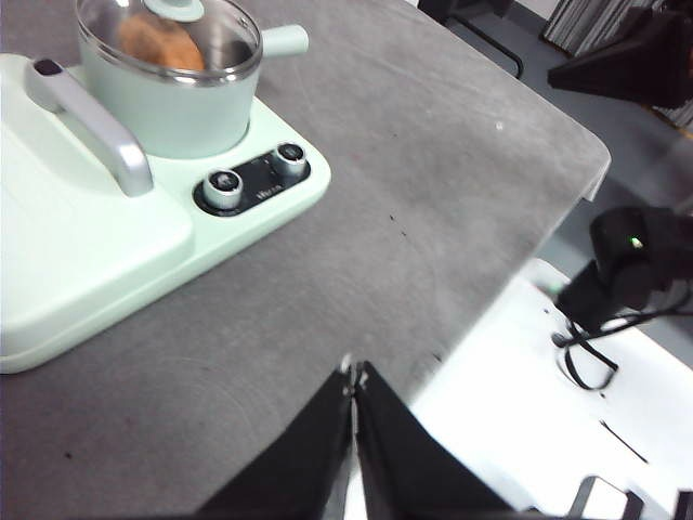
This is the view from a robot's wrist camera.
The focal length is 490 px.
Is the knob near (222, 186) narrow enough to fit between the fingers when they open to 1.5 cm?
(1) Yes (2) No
2
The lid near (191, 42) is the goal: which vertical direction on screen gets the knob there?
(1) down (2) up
2
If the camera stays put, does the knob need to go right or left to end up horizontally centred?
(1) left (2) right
2
